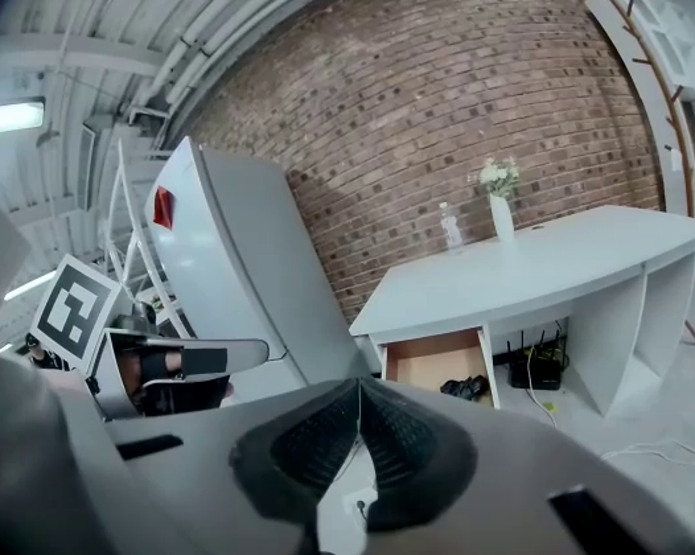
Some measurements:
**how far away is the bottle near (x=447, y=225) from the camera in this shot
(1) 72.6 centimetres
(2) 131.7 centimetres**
1

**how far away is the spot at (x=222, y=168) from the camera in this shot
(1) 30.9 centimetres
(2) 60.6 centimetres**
2

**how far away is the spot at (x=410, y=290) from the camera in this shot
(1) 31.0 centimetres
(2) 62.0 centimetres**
2

